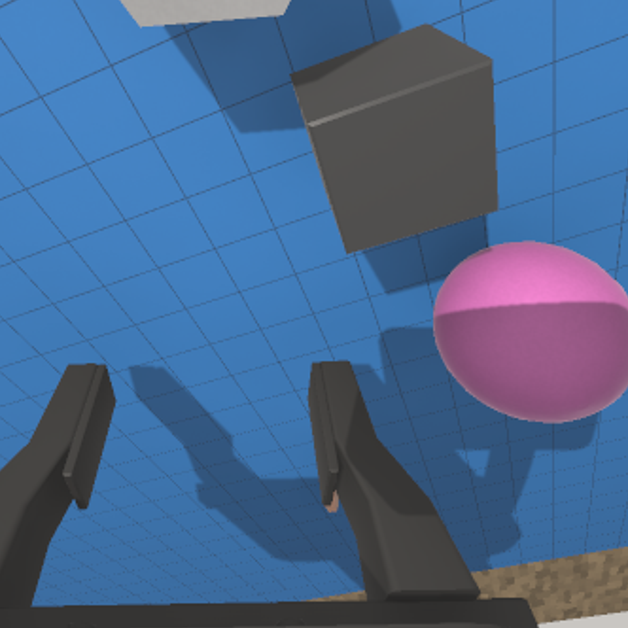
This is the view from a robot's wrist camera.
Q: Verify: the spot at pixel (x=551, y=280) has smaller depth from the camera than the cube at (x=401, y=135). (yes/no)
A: no
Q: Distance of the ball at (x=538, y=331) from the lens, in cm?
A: 10.1
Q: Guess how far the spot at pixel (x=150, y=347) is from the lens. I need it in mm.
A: 139
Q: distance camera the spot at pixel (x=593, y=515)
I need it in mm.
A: 272
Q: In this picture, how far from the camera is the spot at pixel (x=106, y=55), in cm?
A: 7.6
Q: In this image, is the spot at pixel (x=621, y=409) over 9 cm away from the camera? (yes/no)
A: yes
